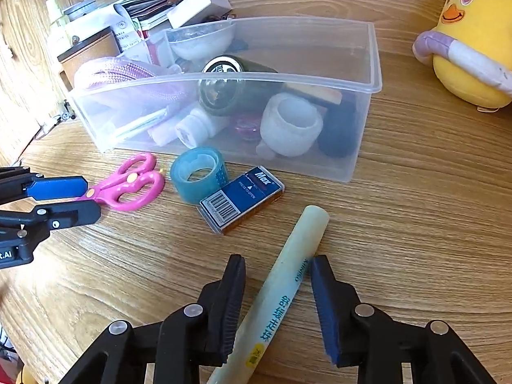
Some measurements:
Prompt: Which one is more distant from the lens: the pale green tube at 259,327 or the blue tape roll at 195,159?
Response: blue tape roll

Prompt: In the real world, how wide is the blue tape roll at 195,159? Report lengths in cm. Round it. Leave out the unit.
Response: 4

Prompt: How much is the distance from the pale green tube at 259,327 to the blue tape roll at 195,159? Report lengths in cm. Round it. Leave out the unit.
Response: 12

